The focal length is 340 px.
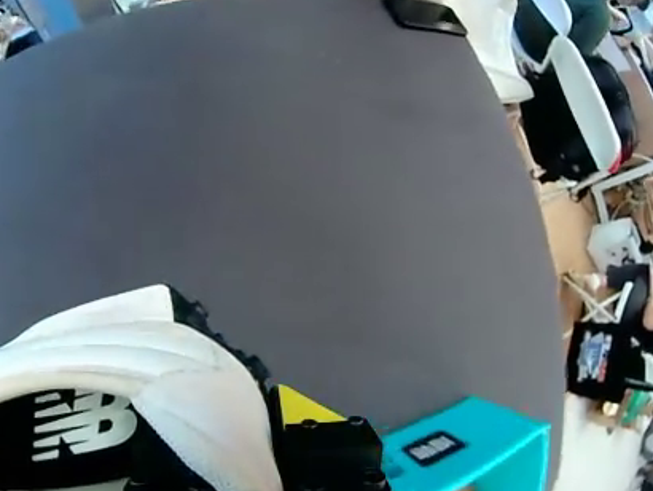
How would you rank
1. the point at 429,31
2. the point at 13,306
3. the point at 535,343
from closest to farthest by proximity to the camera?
the point at 13,306, the point at 535,343, the point at 429,31

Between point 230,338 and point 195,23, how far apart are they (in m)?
0.425

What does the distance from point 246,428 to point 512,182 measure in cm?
52.3

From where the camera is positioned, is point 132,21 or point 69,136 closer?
point 69,136

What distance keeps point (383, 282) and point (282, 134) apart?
0.206m

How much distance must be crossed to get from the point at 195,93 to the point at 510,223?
467 mm

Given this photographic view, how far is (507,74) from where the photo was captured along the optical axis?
1.002 m

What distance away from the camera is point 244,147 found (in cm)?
36.4

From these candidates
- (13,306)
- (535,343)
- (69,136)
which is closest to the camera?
(13,306)

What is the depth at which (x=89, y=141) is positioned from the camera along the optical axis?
31.6cm

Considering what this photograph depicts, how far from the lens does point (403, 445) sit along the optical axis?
31.7 cm

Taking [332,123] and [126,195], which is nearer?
[126,195]

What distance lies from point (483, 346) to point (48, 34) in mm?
1133

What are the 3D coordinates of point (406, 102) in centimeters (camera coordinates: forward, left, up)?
(43.5, -11.9, 19.7)

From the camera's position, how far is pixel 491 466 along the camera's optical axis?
0.771 ft

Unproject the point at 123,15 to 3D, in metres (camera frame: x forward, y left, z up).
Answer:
(0.350, 0.280, 0.357)

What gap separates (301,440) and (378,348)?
0.974ft

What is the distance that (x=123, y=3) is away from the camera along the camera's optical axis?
608mm

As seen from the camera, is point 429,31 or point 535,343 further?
point 429,31

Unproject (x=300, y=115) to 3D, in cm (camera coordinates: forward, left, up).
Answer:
(38.8, 2.7, 15.8)

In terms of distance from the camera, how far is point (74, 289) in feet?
0.945

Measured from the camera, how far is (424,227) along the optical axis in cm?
40.7

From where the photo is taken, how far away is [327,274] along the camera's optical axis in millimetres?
365
